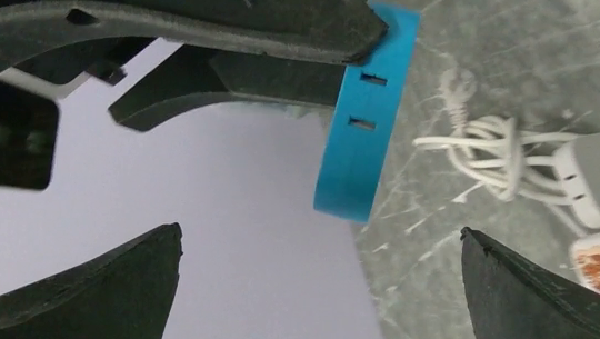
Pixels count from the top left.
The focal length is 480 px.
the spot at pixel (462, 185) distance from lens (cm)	50
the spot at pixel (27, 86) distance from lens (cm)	20
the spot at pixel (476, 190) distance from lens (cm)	48
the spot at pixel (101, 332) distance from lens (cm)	10
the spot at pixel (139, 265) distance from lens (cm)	12
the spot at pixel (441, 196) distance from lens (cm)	54
